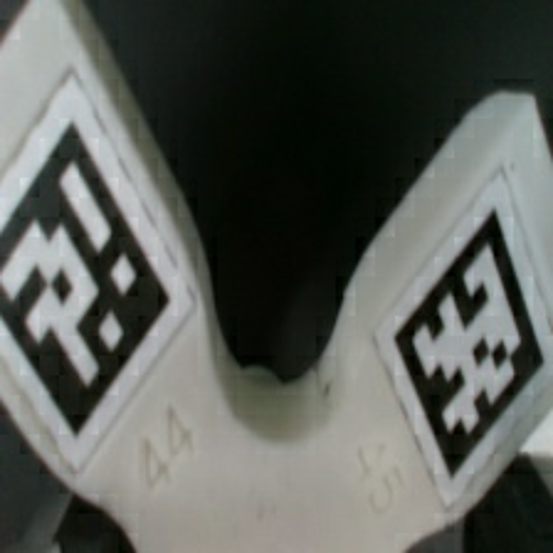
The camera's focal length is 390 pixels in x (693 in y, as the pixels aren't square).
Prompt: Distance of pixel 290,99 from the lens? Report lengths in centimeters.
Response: About 9.5 centimeters from the camera.

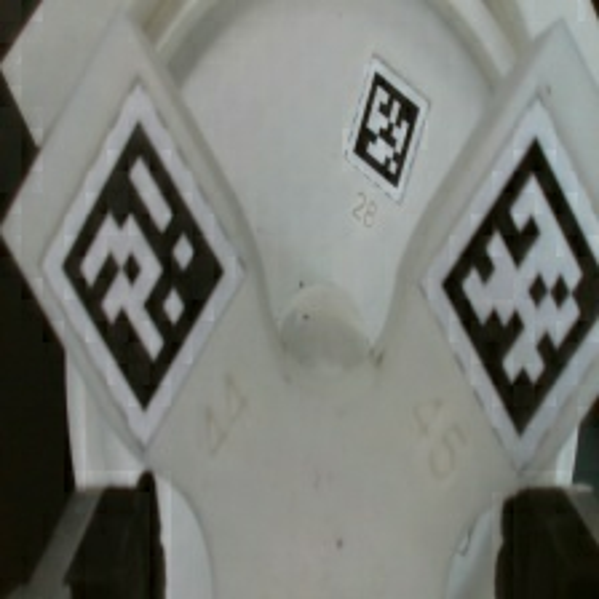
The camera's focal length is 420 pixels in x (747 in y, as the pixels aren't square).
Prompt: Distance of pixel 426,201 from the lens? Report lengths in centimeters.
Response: About 17.7 centimeters from the camera.

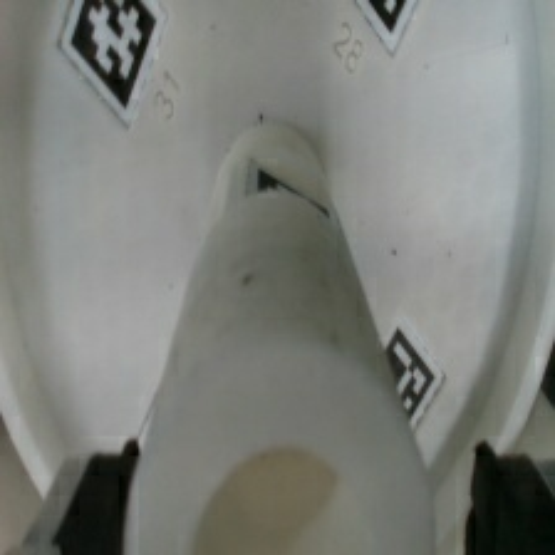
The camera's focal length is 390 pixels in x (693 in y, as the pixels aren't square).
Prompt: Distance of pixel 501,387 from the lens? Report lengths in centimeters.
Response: About 14.8 centimeters from the camera.

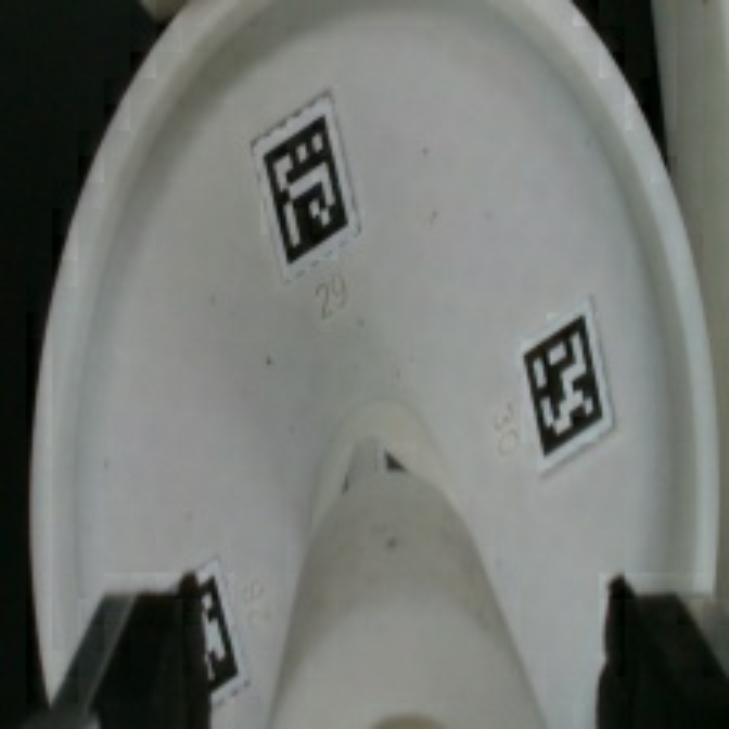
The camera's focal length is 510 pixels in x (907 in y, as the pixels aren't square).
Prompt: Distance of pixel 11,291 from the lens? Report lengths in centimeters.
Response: About 15.9 centimeters from the camera.

